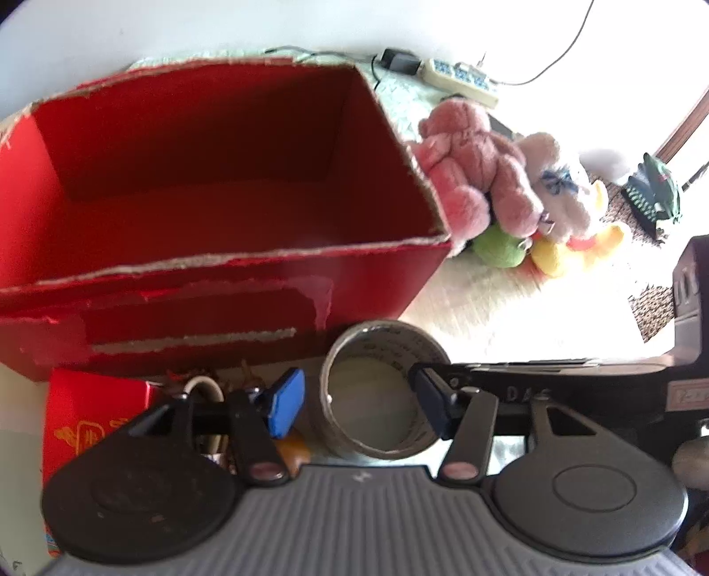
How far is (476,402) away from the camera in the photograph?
0.305 feet

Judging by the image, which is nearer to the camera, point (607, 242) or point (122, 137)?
point (122, 137)

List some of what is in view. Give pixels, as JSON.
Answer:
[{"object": "small red packet", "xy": [89, 421]}]

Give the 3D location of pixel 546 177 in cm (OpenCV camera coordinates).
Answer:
(18.3, -12.0, 28.0)

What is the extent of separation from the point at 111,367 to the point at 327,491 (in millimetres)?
210

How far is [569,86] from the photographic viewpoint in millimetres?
521

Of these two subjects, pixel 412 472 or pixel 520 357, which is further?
pixel 520 357

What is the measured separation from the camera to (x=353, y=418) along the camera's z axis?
0.23 metres

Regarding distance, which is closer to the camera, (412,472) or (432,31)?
(412,472)

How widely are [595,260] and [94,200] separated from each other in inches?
22.13

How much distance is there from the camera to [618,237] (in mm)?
292

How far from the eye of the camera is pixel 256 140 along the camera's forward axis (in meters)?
0.27

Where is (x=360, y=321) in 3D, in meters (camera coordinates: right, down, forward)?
(-0.003, 0.016, 0.208)

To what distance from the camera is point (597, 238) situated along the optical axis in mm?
305

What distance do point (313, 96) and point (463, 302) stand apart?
0.771ft

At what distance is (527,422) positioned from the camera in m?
0.08

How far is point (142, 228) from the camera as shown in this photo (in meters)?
0.25

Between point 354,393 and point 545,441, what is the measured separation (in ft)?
0.62
